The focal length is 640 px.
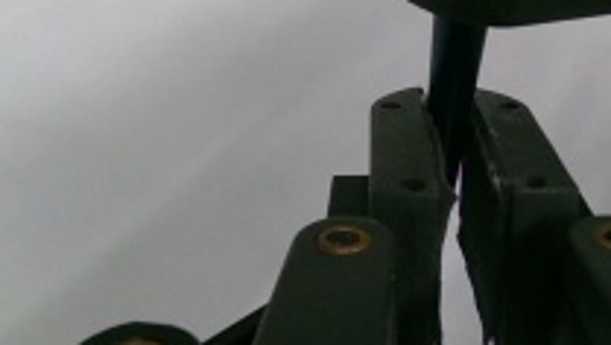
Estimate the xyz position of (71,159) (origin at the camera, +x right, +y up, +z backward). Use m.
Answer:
(-0.057, 0.004, -0.168)

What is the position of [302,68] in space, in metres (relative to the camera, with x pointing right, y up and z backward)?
(0.000, 0.032, -0.197)

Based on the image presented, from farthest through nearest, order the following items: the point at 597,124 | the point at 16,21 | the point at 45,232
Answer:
the point at 597,124
the point at 16,21
the point at 45,232

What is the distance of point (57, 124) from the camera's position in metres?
0.172

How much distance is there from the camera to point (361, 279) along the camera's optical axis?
70mm

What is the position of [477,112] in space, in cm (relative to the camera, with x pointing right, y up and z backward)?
(2.8, 1.0, -10.1)

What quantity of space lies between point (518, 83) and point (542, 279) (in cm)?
15.2

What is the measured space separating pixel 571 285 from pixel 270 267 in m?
0.106

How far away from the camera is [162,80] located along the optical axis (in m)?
0.184

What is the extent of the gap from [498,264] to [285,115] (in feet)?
0.381

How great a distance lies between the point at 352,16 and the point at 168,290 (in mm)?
106

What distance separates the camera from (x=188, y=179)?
174 mm

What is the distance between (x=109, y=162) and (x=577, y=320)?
0.423 ft

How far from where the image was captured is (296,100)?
19.1 cm

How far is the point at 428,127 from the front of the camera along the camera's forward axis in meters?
0.099

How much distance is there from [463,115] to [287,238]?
0.084m

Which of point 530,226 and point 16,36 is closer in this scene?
point 530,226

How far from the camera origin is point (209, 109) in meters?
0.183

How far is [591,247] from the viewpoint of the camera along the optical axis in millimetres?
69

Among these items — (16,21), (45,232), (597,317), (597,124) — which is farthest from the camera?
(597,124)

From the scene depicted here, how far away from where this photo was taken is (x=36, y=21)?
0.182 metres

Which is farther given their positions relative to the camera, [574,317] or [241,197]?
[241,197]

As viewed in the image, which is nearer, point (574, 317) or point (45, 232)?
point (574, 317)
